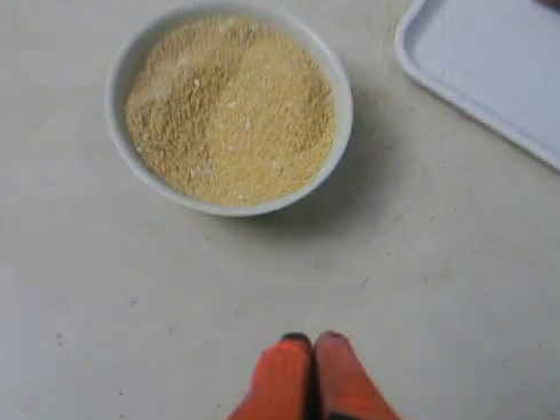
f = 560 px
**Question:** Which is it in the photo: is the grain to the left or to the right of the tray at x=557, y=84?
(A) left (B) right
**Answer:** A

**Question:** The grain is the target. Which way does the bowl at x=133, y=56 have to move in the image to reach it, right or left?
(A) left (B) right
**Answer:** B

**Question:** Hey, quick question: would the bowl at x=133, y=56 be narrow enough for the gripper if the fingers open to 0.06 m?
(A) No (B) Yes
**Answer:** A

